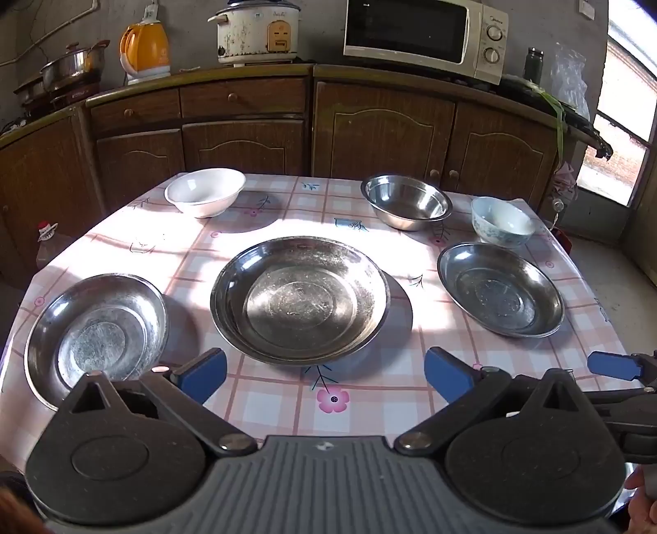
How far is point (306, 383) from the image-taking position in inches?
11.87

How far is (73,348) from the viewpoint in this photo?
286 mm

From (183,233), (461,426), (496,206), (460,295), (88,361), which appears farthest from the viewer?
(496,206)

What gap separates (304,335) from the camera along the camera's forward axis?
13.73 inches

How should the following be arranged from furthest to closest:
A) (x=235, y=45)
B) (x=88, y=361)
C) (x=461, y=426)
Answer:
(x=235, y=45) → (x=88, y=361) → (x=461, y=426)

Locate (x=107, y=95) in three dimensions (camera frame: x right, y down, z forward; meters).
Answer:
(-0.704, -0.596, 0.656)

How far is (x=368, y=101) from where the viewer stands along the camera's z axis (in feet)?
2.28

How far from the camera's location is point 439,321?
372 mm

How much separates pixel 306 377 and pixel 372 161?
67.4 centimetres

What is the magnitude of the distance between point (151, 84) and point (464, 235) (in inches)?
36.70

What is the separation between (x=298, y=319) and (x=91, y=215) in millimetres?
1055

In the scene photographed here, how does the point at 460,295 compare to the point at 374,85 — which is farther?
the point at 374,85

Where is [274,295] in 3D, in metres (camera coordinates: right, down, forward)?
(-0.068, 0.019, 0.393)

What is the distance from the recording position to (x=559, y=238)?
1.05m

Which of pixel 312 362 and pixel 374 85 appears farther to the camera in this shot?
pixel 374 85

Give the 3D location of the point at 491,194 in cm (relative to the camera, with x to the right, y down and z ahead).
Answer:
(51.0, -26.8, 82.5)

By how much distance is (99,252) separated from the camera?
415mm

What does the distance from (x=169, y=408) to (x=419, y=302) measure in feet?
1.20

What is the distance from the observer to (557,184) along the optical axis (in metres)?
0.89

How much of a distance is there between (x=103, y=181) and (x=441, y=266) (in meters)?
1.14

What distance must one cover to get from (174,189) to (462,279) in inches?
20.87

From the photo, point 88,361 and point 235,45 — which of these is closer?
point 88,361

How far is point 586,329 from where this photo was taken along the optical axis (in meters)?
0.35
